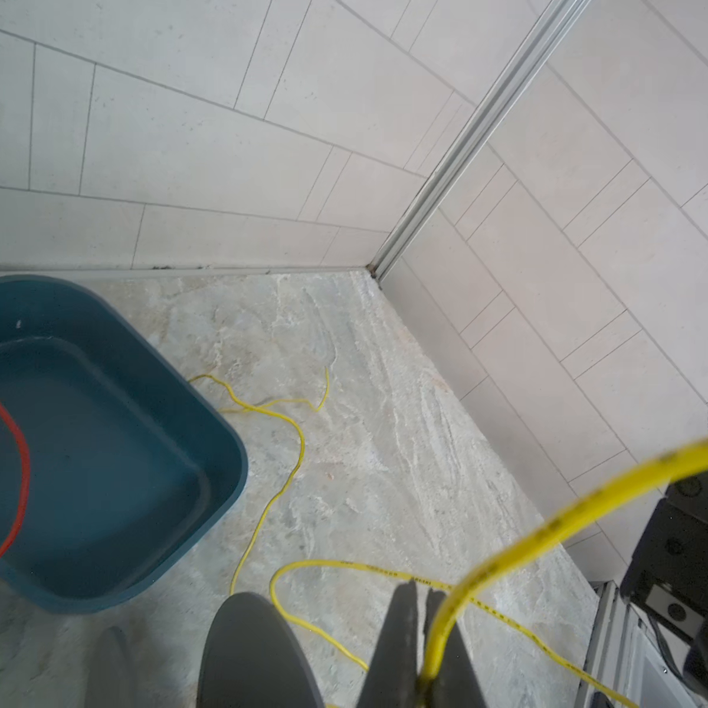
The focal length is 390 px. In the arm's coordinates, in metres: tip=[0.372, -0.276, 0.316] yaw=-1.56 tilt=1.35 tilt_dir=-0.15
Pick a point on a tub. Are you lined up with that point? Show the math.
Tub: pixel (110, 441)
Spot straight below the gripper: (408, 606)
Offset right in the image: about -0.113 m
Offset up in the image: about 0.192 m
Image right, in the arm's axes = (cos(yaw), sin(yaw)) = (cos(-1.56), sin(-1.56)) = (0.011, -1.000)
Image up, in the arm's axes = (-sin(yaw), cos(yaw)) = (1.000, 0.011)
Move = offset right * image right + offset up * image up = -0.113 * (0.011, -1.000) + 0.192 * (1.000, 0.011) = (0.191, 0.115) m
Goal = tip + move = (0.372, -0.276) + (0.191, 0.115) = (0.563, -0.161) m
Distance to move = sqrt(0.191^2 + 0.115^2) = 0.223 m
Lined up (within 0.02 m)? 0.223 >= 0.02, so no
